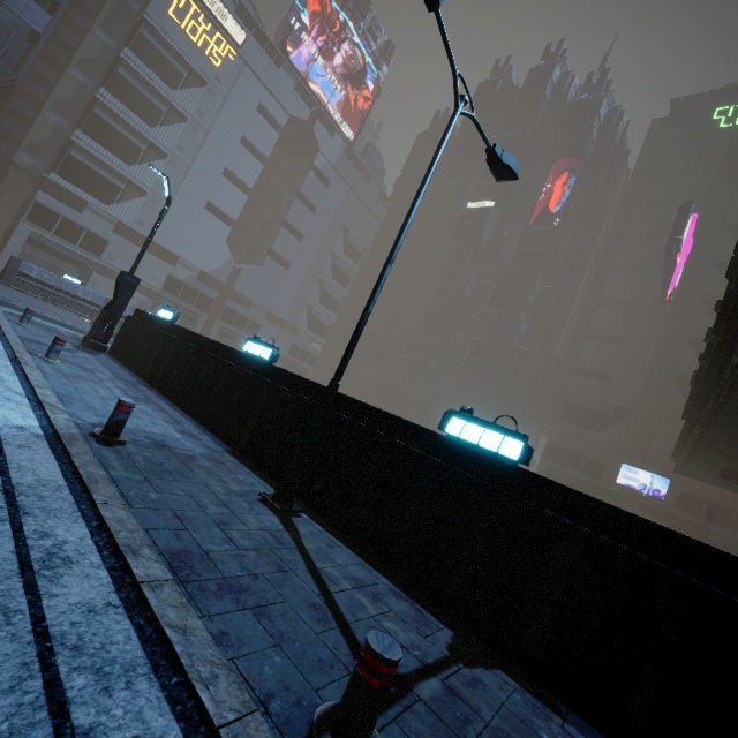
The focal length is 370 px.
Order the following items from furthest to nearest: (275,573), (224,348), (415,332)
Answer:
(415,332), (224,348), (275,573)

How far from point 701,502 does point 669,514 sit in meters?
3.77

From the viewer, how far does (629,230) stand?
60.4m

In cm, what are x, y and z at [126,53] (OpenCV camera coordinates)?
(-2966, -3854, 4509)

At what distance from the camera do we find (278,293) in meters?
68.6

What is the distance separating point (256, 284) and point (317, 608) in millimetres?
66696

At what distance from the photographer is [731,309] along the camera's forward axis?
10766 millimetres

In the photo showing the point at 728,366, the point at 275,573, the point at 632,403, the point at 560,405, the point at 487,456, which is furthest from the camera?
the point at 560,405

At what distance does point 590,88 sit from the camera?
7319cm

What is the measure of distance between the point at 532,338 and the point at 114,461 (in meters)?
66.6

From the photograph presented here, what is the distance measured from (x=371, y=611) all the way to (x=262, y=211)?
78.8 m

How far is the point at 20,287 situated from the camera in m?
24.6

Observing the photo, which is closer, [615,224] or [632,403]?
[632,403]

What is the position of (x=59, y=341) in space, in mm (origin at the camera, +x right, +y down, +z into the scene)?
(-7171, -628, 8547)

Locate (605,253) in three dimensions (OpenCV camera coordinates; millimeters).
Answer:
(41180, -20139, 64125)

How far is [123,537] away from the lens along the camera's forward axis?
3.18 meters

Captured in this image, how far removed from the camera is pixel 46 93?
167ft

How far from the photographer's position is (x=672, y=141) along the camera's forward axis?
202ft

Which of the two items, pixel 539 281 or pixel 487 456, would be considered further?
pixel 539 281

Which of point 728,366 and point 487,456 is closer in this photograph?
point 487,456

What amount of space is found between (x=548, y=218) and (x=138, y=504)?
80.6 m

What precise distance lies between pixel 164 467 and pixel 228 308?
62267mm

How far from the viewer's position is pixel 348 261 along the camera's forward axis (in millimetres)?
79375
